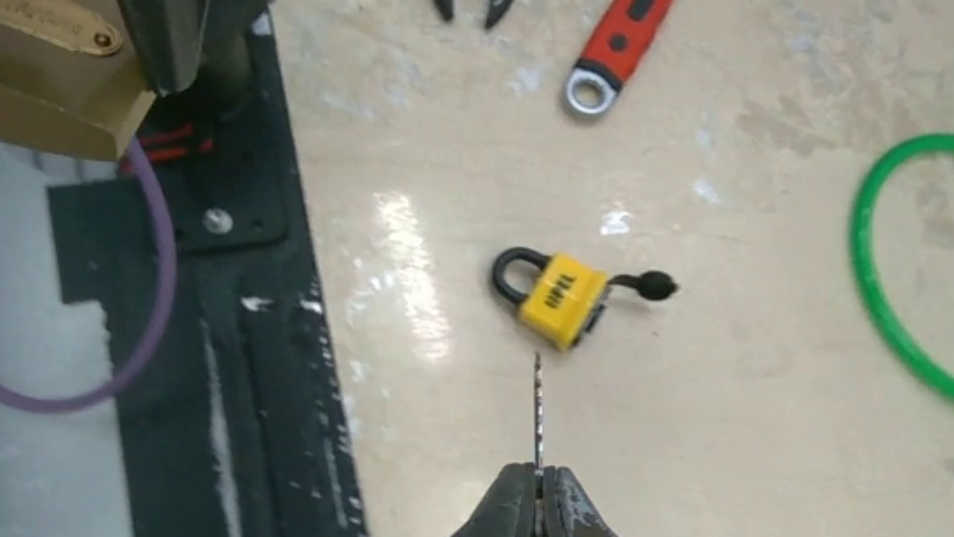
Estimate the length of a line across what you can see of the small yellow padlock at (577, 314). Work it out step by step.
True size ~ 4.6 cm
Edges: (572, 345), (586, 266)
Size in the image = sqrt((586 - 572)**2 + (345 - 266)**2) = 80 px
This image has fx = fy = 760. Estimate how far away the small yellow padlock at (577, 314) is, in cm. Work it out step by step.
Depth = focal length * true size / size in the image = 760 * 4.6 / 80 = 43.7 cm
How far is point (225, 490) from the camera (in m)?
0.38
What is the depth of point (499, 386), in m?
0.43
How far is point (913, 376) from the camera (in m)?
0.50
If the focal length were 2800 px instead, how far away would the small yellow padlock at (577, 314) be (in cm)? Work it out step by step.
Depth = focal length * true size / size in the image = 2800 * 4.6 / 80 = 161.0 cm
